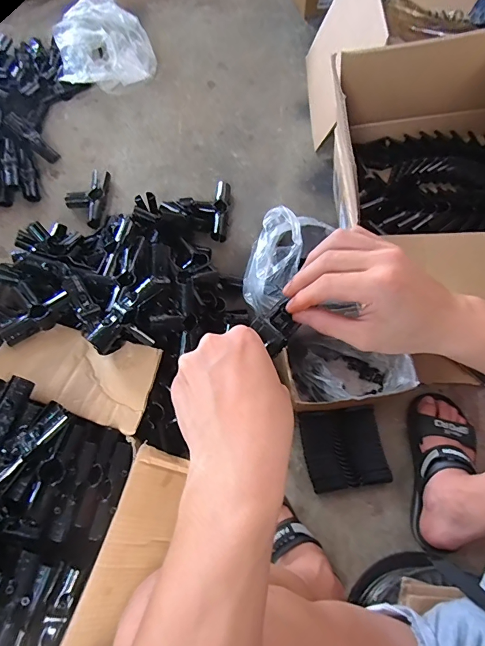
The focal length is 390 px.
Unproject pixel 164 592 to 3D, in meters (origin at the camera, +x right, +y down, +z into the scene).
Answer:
(-0.041, 0.141, 0.198)

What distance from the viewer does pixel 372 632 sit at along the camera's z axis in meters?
0.365

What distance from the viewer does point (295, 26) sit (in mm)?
1119

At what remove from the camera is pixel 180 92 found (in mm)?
1021

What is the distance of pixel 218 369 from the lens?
0.846 feet

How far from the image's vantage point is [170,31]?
3.563ft

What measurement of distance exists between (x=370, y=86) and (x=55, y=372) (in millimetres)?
732

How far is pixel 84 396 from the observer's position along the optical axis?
0.595 meters

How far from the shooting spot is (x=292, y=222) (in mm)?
716

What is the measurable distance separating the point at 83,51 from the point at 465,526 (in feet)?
4.133

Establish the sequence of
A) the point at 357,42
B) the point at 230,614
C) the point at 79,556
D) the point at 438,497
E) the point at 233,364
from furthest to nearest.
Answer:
the point at 357,42
the point at 438,497
the point at 79,556
the point at 233,364
the point at 230,614

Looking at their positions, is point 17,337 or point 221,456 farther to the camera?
point 17,337

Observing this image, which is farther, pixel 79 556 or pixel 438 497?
pixel 438 497

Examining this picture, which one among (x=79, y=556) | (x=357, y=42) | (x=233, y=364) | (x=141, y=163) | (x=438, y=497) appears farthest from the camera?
(x=141, y=163)

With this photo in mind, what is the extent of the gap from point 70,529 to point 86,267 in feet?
1.391

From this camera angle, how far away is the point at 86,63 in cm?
98.6

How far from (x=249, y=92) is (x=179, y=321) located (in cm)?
71.4

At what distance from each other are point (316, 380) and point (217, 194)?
46.2cm

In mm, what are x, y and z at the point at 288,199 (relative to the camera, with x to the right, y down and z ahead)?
(103, -278, 899)

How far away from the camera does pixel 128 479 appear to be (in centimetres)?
54.8

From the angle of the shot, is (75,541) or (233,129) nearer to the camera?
(75,541)

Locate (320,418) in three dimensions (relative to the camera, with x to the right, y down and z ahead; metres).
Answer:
(0.137, 0.167, 0.677)

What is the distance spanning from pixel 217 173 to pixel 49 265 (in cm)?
43.0
